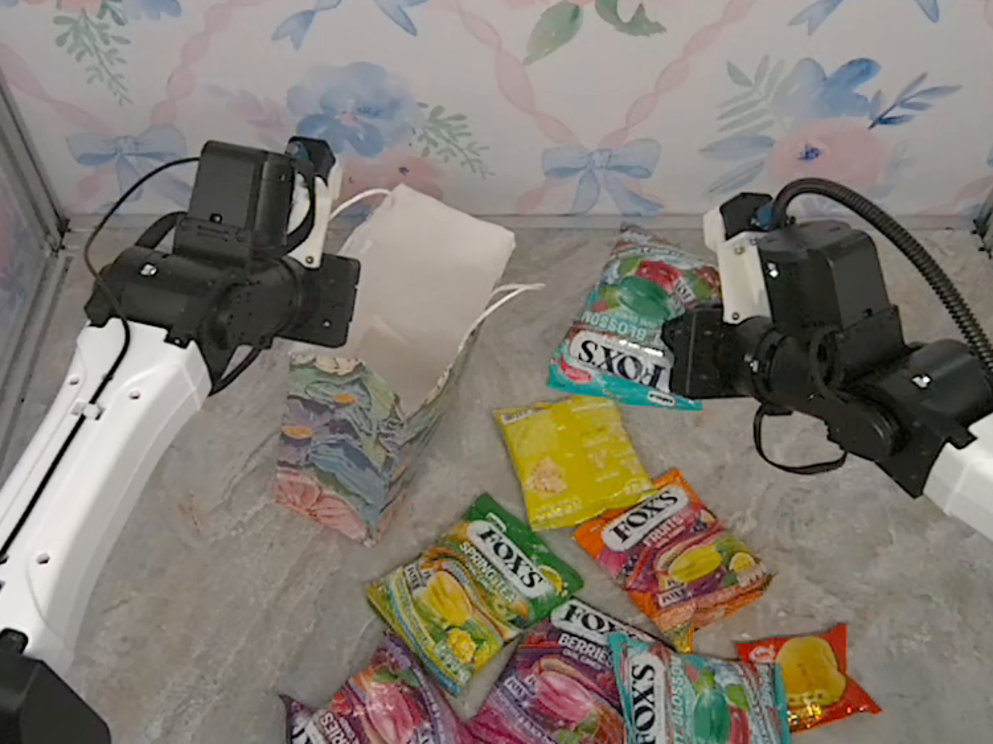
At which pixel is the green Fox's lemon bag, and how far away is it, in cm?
(456, 609), 88.3 cm
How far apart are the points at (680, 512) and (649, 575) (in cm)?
7.6
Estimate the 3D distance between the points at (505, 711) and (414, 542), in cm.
18.8
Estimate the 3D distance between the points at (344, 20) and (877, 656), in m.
0.818
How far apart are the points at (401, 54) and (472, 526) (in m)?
0.516
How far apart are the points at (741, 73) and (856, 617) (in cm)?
59.2
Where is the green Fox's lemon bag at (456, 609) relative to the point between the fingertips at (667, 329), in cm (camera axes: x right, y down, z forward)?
-17.2, 25.1, 7.9
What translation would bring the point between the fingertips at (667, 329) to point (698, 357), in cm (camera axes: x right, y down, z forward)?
0.1, 1.9, -10.6
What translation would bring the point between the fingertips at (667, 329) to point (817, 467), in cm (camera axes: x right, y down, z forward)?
7.5, 9.3, -13.3
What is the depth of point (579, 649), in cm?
86.3
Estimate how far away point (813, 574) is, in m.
0.944
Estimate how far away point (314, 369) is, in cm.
76.1
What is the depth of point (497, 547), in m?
0.932
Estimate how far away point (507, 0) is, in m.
1.039
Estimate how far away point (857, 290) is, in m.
0.585
